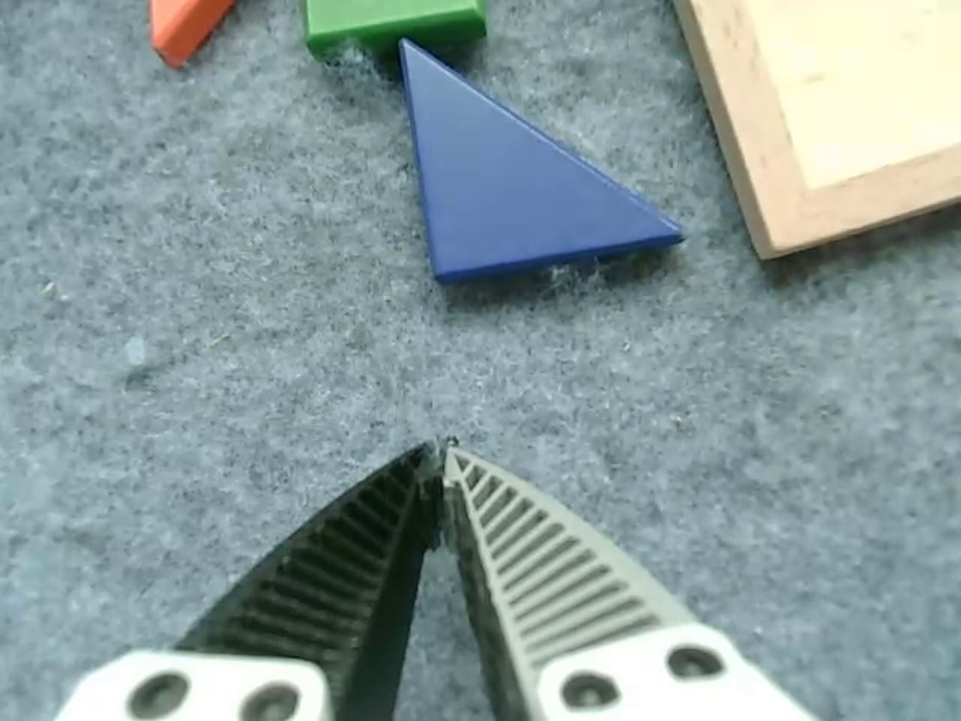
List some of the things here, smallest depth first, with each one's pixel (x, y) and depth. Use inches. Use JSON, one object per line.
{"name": "blue triangle block", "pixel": [499, 196], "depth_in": 5.0}
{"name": "wooden tray", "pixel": [834, 119], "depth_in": 5.0}

